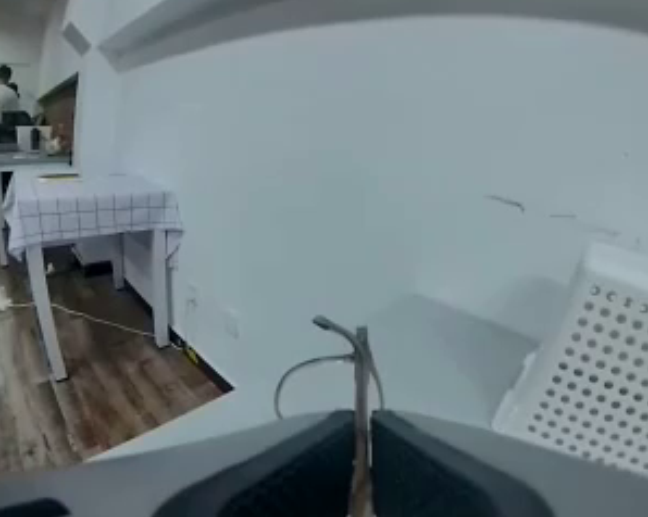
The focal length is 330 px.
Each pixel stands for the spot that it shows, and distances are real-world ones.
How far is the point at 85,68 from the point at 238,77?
1.327 meters

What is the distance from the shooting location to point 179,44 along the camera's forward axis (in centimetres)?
113.3

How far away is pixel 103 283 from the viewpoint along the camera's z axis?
69.50 inches

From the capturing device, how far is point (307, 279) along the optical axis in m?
0.861

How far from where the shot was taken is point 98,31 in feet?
4.650

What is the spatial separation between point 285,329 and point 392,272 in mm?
407

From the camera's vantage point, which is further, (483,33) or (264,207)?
(264,207)

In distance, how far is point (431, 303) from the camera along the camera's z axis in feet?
2.034

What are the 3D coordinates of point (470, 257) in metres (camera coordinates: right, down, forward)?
(0.275, -0.002, 0.582)

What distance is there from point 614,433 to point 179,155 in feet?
4.607

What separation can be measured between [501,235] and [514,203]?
6.3 cm

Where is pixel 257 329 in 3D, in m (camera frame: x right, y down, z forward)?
(-0.214, 0.226, 1.046)

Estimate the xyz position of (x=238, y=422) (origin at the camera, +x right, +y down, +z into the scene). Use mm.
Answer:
(-86, 159, 301)

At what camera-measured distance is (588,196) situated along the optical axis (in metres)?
0.428

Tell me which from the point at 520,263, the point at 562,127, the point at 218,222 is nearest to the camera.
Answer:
the point at 562,127

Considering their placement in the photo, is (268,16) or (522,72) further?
(268,16)

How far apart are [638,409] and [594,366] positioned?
0.062m

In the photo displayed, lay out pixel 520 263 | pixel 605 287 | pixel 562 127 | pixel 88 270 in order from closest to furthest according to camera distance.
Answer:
pixel 605 287, pixel 562 127, pixel 520 263, pixel 88 270

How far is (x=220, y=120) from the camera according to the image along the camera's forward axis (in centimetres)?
100.6

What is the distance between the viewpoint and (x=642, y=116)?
34.6 centimetres

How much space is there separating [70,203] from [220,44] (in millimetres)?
709

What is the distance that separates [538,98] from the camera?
45.2 centimetres

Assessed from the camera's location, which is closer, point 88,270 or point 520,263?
point 520,263
